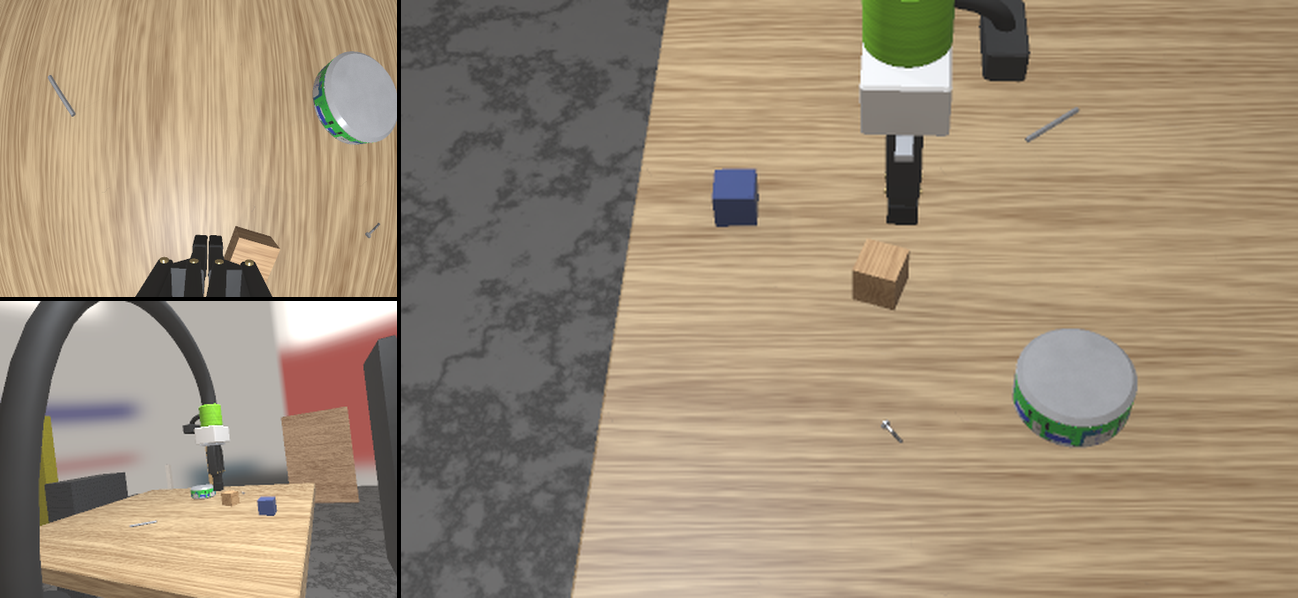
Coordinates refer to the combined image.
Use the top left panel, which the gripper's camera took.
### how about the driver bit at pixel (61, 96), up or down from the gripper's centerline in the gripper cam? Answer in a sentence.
Head up to aim at the driver bit at pixel (61, 96).

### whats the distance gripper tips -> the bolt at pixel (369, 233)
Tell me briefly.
Roughly 16.8 centimeters.

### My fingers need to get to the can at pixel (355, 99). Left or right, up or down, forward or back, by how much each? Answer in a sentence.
The move is 12.3 centimeters right, 11.6 centimeters up and 1.1 centimeters forward.

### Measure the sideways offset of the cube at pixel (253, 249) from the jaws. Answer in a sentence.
It comes to 3.4 centimeters right.

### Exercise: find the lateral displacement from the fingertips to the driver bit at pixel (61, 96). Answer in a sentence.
It's 15.2 centimeters left.

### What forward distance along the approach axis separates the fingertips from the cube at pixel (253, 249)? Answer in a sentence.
I'd say 1.2 centimeters.

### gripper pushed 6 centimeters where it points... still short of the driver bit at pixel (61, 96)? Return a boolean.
False

